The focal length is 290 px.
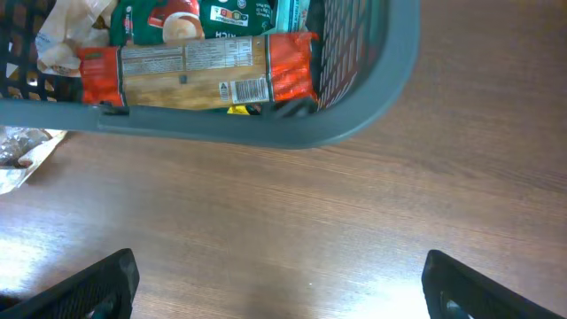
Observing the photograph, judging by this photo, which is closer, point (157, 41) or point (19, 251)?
point (157, 41)

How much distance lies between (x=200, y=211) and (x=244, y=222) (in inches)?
2.70

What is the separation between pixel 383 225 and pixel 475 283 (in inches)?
14.41

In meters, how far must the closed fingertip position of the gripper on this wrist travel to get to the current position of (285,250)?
0.342

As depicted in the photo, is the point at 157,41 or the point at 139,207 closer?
the point at 157,41

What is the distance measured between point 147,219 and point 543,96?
0.619 metres

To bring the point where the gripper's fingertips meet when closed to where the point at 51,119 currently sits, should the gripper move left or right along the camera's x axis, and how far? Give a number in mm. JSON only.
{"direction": "left", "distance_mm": 136}

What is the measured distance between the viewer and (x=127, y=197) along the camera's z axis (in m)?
0.443

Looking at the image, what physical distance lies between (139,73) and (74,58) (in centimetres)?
9.9

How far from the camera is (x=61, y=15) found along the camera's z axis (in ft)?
1.183

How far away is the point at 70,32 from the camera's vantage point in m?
0.367

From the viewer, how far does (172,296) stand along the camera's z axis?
16.82 inches

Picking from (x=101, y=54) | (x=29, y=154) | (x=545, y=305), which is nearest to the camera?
(x=101, y=54)

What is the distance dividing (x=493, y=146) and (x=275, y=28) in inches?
13.89

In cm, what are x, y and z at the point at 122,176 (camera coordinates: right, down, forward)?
(-24.7, 2.9, 44.6)

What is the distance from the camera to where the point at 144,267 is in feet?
1.420

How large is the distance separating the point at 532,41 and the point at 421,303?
1.383 feet

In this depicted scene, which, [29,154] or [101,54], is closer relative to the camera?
[101,54]

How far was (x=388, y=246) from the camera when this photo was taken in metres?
0.414

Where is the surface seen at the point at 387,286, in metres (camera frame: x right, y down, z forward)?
(0.153, 0.184, 0.410)

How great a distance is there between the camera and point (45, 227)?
0.447 meters

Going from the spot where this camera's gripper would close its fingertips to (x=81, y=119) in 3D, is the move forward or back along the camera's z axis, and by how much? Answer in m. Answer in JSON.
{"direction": "forward", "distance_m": 0.074}

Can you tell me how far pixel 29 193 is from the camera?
0.453m

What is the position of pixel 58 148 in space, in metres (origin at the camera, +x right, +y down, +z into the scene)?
(-0.357, -0.016, 0.456)

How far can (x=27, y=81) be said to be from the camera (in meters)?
0.346

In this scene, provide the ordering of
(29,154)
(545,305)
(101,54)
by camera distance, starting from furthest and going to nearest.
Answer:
(29,154) → (545,305) → (101,54)

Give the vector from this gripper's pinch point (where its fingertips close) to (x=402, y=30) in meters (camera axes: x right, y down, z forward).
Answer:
(0.067, -0.105, 0.061)
